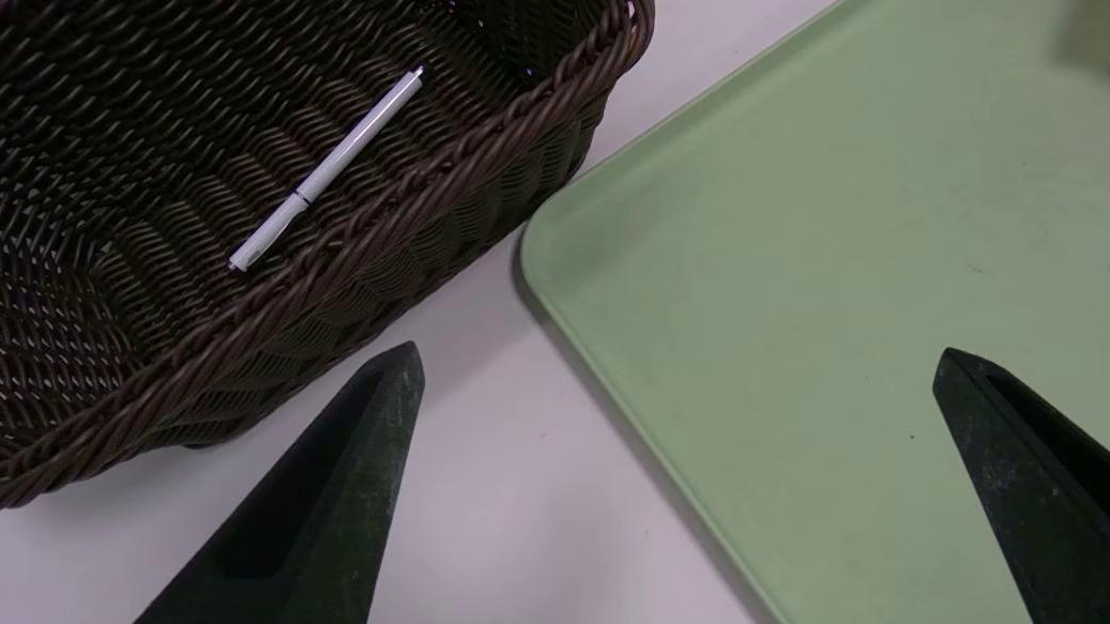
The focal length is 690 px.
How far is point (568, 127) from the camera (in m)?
0.267
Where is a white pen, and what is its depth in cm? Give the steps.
Location: (330, 165)
Endpoints: (233, 269), (423, 71)
Apparent span = sqrt((423 - 233)^2 + (269 - 71)^2) = 274 px
Actual span: about 13.4 cm
Depth = focal length * actual span / apparent span = 690 * 13.4 / 274 = 33.7 cm
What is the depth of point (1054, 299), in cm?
28.6
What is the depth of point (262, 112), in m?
0.354
